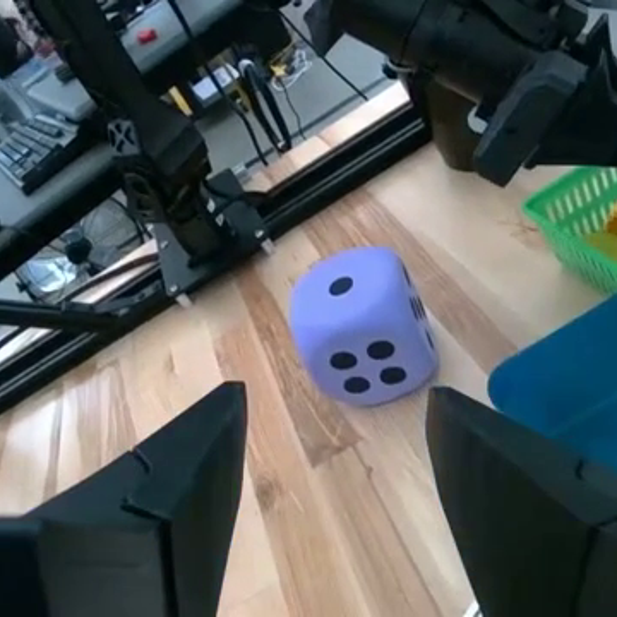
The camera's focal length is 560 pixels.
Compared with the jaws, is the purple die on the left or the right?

Right!

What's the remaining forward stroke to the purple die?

About 8.5in, forward only.

